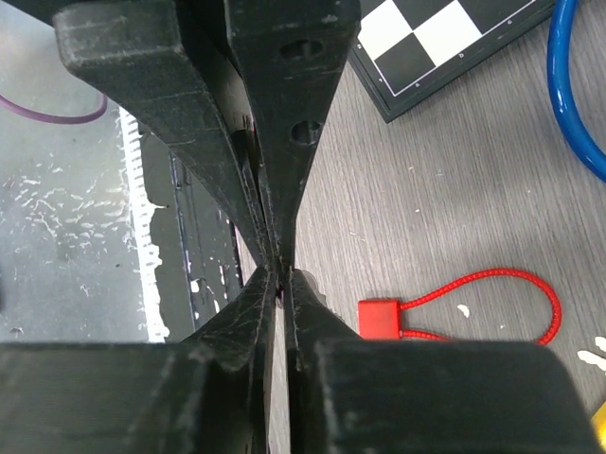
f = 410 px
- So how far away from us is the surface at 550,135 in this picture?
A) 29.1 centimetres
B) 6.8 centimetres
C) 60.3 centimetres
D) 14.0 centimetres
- A
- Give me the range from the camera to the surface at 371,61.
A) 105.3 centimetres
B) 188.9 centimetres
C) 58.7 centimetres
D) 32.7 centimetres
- D
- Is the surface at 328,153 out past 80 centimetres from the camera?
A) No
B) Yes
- A
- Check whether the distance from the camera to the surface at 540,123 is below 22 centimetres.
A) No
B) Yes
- A
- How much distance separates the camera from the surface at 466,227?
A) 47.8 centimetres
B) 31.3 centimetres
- B
